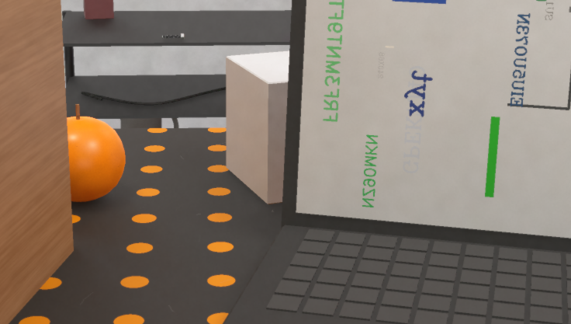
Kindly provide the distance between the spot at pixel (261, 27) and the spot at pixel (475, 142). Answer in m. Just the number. 1.494
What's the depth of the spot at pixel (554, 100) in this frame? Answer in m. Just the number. 0.640
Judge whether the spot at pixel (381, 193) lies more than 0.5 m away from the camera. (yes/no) yes
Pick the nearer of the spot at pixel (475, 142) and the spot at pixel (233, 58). spot at pixel (475, 142)
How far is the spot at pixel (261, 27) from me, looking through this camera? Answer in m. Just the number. 2.119
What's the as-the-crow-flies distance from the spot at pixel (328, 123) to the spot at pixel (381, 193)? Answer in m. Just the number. 0.053
